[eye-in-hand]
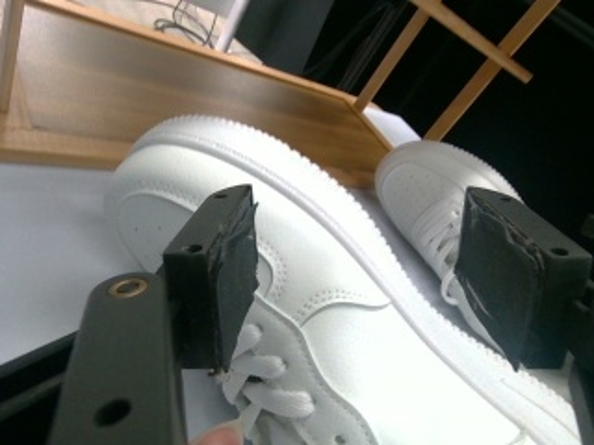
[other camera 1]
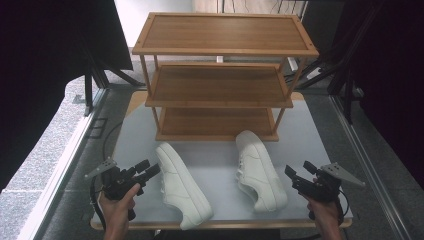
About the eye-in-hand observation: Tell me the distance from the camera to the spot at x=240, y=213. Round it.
The distance from the camera to the spot at x=240, y=213 is 10 cm.
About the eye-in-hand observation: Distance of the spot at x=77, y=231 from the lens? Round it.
The spot at x=77, y=231 has a depth from the camera of 23 cm.
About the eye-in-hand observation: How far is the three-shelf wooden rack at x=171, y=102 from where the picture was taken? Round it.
The camera is separated from the three-shelf wooden rack at x=171, y=102 by 37 cm.
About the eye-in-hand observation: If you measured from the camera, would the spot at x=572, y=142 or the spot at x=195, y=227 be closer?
Between the spot at x=195, y=227 and the spot at x=572, y=142, the nearer to the camera turns out to be the spot at x=195, y=227.
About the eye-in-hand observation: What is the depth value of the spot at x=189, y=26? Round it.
From where the picture was taken, the spot at x=189, y=26 is about 231 cm away.
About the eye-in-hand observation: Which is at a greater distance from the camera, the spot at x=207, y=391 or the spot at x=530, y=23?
Of the spot at x=207, y=391 and the spot at x=530, y=23, the one farther from the camera is the spot at x=530, y=23.
